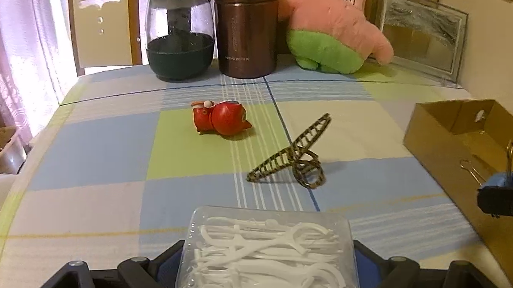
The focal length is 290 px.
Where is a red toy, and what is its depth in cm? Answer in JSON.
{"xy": [224, 118], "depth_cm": 33.7}
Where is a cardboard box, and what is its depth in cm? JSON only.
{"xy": [447, 133], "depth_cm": 27.6}
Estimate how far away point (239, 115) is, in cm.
34.2
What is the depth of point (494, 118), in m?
0.375
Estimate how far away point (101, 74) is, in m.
0.503
